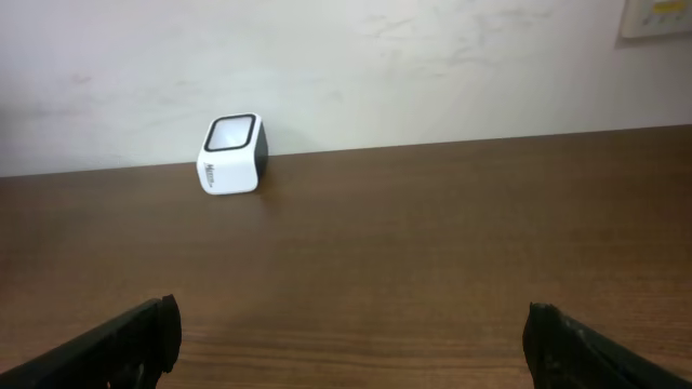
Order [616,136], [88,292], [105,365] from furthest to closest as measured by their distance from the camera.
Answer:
[616,136] > [88,292] > [105,365]

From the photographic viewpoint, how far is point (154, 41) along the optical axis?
0.572m

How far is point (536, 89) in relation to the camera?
1.781ft

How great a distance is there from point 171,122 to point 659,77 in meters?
0.795

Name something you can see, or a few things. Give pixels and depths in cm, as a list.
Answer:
- plain white wall [433, 65]: 54.2 cm

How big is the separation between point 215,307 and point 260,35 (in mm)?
417

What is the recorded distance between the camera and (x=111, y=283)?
0.388 metres

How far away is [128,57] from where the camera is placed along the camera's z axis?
0.590 meters

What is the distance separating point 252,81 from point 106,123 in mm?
309

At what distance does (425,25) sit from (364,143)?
0.685ft

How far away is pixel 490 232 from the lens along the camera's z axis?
1.250 ft

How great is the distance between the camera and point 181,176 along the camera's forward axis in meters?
0.624

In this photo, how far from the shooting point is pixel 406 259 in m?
0.360

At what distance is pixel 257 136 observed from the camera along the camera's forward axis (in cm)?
54.9

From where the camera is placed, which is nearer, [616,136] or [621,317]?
[621,317]

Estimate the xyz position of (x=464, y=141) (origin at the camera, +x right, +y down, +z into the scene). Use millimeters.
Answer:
(208, -89, 599)

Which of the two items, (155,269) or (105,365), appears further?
(155,269)

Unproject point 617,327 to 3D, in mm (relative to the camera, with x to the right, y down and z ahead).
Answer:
(209, 103, 264)
